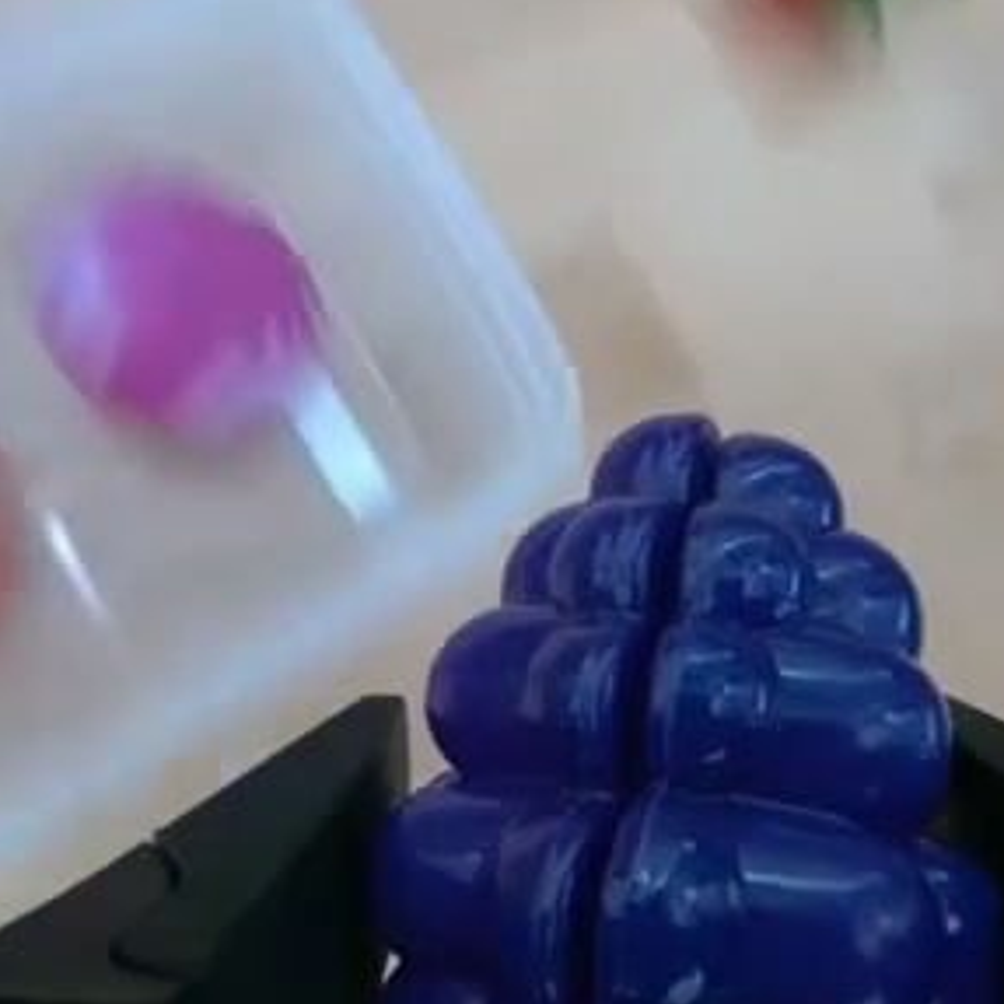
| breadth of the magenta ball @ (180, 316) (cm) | 5.1 |
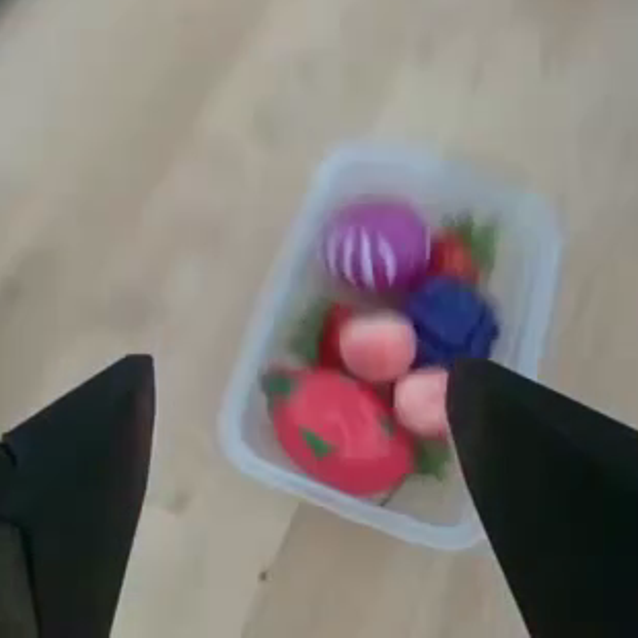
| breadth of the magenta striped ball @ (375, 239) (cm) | 4.8 |
